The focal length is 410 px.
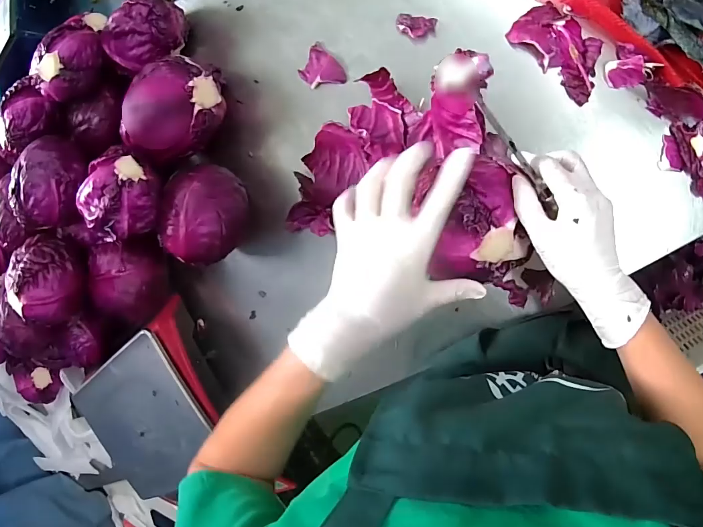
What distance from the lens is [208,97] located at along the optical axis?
1.317ft

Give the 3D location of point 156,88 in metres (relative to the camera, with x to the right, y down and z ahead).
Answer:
(-0.209, -0.184, 0.372)

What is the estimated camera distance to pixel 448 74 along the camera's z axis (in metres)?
0.389

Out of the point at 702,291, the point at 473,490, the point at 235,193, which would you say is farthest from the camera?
the point at 702,291

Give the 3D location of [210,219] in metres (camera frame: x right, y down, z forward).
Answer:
(-0.147, -0.047, 0.410)

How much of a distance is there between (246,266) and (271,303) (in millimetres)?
57

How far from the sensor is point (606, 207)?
10.75 inches

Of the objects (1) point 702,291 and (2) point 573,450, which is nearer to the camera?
(2) point 573,450

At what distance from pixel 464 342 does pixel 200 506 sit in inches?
12.15

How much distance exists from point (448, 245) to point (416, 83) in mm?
201

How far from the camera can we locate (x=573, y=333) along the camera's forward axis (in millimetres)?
379

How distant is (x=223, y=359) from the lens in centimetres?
54.7

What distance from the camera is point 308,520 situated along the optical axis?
0.190m

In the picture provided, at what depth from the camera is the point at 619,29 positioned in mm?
309

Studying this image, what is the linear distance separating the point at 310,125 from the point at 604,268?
1.108 feet

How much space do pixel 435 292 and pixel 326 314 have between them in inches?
3.34

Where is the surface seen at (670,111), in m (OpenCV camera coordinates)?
(0.330, -0.173, 0.319)

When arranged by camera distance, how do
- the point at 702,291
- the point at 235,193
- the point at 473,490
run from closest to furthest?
the point at 473,490
the point at 235,193
the point at 702,291

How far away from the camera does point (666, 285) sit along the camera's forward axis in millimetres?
711

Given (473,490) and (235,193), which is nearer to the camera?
(473,490)

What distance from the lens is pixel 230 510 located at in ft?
0.788

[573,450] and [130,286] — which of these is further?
[130,286]

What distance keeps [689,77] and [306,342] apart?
47.0 cm
